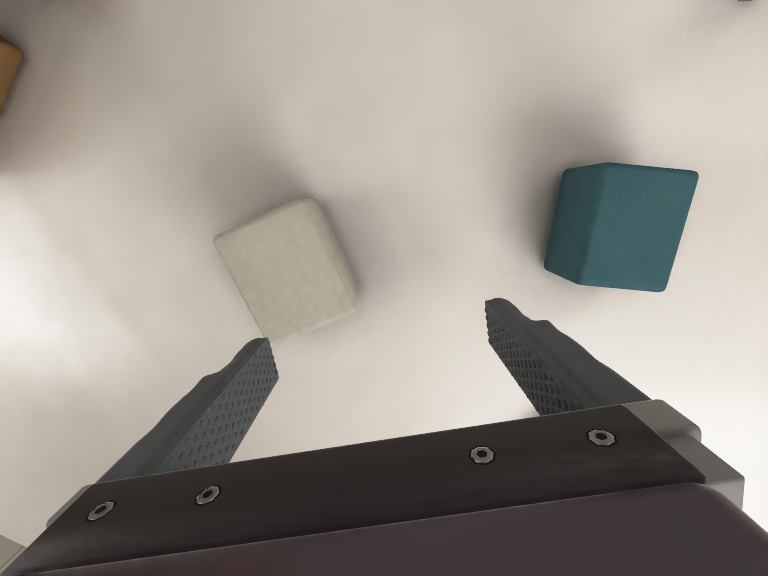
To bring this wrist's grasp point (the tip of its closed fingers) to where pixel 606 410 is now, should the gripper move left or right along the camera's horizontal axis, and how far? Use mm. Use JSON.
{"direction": "right", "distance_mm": 45}

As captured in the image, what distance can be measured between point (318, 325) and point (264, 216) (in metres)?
0.071

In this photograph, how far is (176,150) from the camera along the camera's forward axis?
0.791ft

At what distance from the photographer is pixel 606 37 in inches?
8.75

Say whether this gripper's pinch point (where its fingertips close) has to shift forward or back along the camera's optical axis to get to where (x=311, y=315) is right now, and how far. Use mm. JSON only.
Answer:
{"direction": "forward", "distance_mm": 32}

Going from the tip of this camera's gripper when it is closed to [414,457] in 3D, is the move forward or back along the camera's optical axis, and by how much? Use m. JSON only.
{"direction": "back", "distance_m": 0.118}

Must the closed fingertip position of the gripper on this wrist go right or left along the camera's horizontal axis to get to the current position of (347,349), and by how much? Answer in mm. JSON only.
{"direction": "left", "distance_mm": 25}

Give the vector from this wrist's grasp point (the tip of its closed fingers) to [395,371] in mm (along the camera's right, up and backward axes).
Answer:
(12, -38, -96)

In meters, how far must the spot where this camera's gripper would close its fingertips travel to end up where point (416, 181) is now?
0.119

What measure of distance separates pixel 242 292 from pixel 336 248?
65mm

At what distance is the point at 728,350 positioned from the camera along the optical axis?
272 mm

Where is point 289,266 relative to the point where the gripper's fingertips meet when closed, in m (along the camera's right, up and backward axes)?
(-0.053, 0.040, -0.025)

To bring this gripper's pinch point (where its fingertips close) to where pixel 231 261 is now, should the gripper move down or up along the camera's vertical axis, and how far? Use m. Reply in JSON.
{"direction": "up", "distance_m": 0.042}

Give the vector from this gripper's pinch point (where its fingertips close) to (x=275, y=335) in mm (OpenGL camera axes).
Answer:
(-64, -2, -36)

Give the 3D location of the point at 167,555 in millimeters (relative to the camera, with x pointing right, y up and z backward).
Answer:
(-33, -41, -55)

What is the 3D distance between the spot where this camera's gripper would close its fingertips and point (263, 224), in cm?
9.3

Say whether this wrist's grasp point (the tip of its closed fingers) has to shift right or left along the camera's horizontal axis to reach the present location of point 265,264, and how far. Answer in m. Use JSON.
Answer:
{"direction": "left", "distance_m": 0.067}

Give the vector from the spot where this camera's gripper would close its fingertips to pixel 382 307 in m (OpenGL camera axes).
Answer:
(0.002, 0.012, -0.083)

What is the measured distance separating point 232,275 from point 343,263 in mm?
70

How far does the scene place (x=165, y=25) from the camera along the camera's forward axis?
0.732ft
